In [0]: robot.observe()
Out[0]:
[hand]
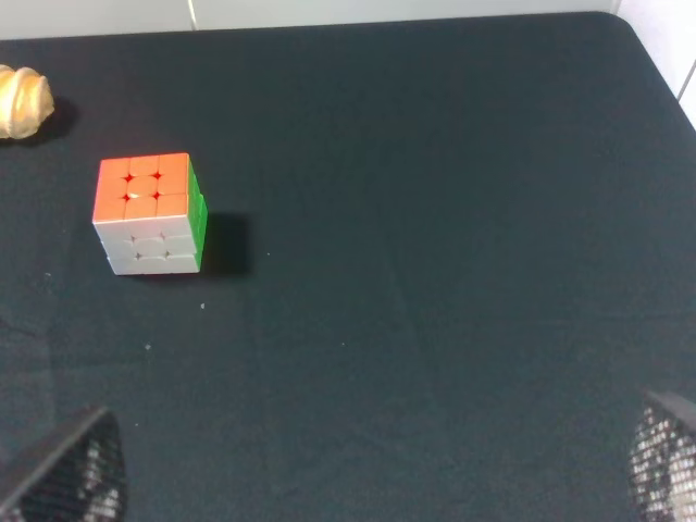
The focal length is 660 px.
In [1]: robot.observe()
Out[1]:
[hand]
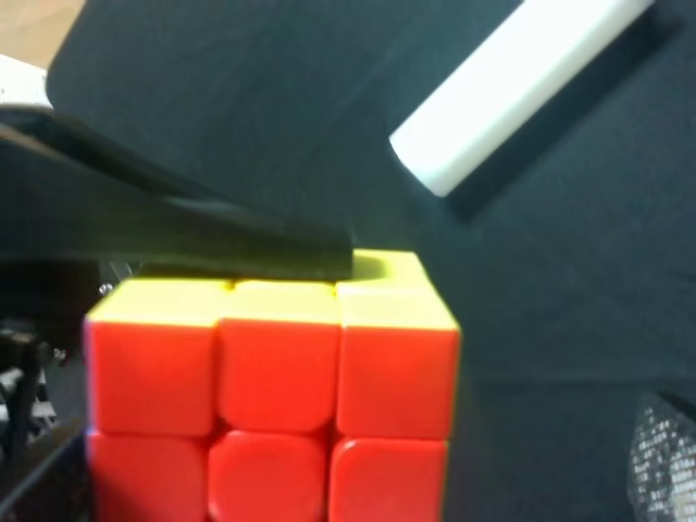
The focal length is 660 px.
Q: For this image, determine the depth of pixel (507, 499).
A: 37.2 centimetres.
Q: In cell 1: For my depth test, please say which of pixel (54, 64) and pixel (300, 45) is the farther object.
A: Pixel (54, 64).
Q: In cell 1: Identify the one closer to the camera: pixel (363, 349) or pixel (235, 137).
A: Pixel (363, 349).
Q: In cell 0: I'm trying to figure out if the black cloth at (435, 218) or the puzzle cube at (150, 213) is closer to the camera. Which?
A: The puzzle cube.
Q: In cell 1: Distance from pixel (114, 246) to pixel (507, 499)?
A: 31.5 centimetres.
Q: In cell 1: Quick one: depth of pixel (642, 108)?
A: 35.6 centimetres.
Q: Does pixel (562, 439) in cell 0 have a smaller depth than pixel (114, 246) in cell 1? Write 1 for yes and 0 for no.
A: 0
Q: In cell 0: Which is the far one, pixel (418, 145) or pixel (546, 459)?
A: Pixel (418, 145).
